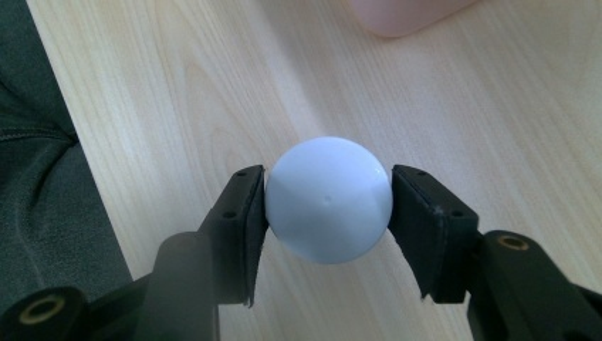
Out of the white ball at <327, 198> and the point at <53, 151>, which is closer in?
white ball at <327, 198>
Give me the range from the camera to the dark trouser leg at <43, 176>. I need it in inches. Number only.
10.1
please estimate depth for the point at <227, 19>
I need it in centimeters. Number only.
15.8
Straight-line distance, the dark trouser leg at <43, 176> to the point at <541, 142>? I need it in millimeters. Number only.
349
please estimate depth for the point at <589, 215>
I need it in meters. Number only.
0.141
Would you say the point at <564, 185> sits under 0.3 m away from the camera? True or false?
true
